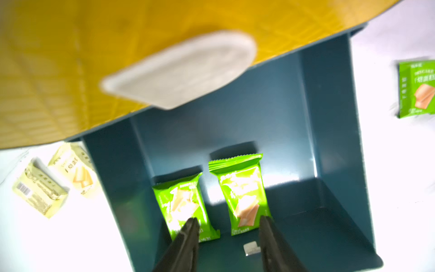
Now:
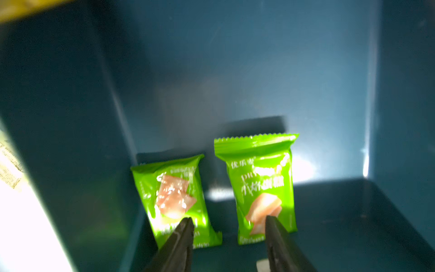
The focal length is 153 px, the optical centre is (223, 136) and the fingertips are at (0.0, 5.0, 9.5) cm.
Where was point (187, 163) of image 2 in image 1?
[191, 179]
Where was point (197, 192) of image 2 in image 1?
[199, 199]
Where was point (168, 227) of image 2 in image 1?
[179, 227]
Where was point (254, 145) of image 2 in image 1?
[235, 163]
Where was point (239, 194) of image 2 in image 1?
[229, 198]
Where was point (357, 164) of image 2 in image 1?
[308, 169]
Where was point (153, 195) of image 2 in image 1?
[168, 204]
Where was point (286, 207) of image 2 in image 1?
[262, 204]
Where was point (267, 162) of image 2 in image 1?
[244, 174]
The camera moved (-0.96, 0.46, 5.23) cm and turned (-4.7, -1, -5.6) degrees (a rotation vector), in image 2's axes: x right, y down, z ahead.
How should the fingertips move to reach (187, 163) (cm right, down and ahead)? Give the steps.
In image 1: (191, 179)
Lens distortion: small
With the camera's turn undone = (191, 179) rotated by (4.7, 1, 5.6) degrees = (191, 163)
Disparity in x = 191 - 187 = 4 px, too small to triangulate
Estimated depth: about 11.0 cm
Right of the camera = (x - centre x) * depth / focal length = (187 - 223) * 11.0 / 153 = -2.6 cm
Down from the camera = (y - centre y) * depth / focal length = (163 - 136) * 11.0 / 153 = 1.9 cm
From the fingertips = (right, down, depth) - fingertips = (-2.6, 1.9, 11.0) - (0.0, 5.0, 9.5) = (-2.6, -3.1, 1.5) cm
Between the fingers? no
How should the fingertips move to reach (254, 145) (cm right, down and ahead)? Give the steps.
In image 1: (235, 163)
Lens distortion: small
With the camera's turn undone = (235, 163) rotated by (4.7, 1, 5.6) degrees = (235, 151)
Disparity in x = 235 - 254 = -19 px
Pixels from centre = 235 - 223 = 12 px
Depth = (focal length * move right - pixels from centre * move ahead) / disparity = (153 * (-0.96) - 12 * 5.23) / (-19) = (-146.88 - 62.76) / (-19) = -209.64 / (-19) = 11.0 cm
Right of the camera = (x - centre x) * depth / focal length = (254 - 223) * 11.0 / 153 = 2.2 cm
Down from the camera = (y - centre y) * depth / focal length = (145 - 136) * 11.0 / 153 = 0.6 cm
From the fingertips = (right, down, depth) - fingertips = (2.2, 0.6, 11.0) - (0.0, 5.0, 9.5) = (2.2, -4.4, 1.5) cm
Between the fingers? no
